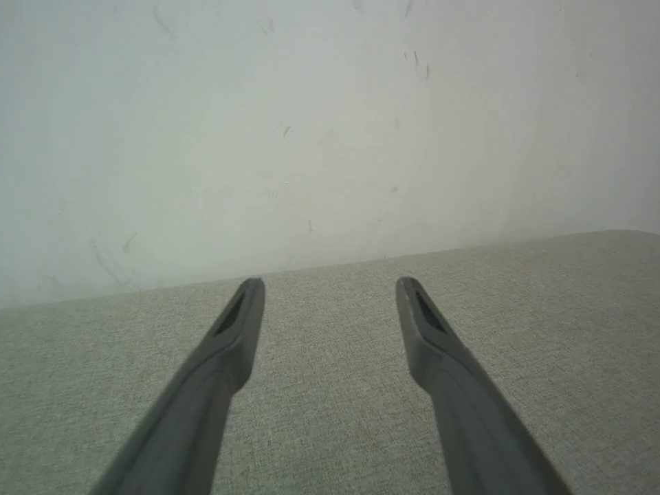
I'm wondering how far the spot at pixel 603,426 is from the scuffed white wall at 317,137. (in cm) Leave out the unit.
38.3
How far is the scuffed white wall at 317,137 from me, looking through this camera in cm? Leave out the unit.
42.6
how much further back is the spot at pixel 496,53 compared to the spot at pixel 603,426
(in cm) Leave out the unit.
25.5
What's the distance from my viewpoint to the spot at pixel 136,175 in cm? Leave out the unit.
39.3
